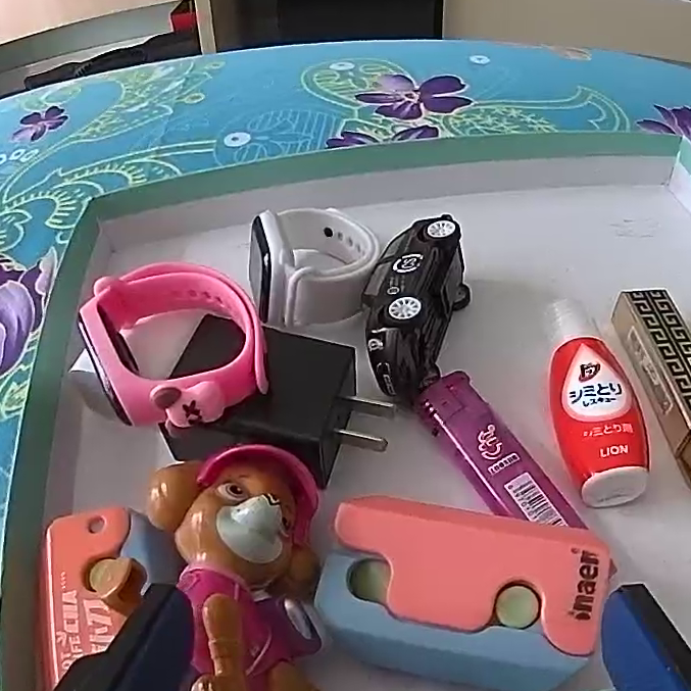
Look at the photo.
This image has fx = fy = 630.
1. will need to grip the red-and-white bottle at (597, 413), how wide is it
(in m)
0.027 m
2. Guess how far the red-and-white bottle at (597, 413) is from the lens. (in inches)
7.1 in
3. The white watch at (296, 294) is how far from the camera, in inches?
8.0 in
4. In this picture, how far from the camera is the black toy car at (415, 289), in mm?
195 mm
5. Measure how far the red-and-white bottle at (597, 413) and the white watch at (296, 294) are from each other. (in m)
0.104 m
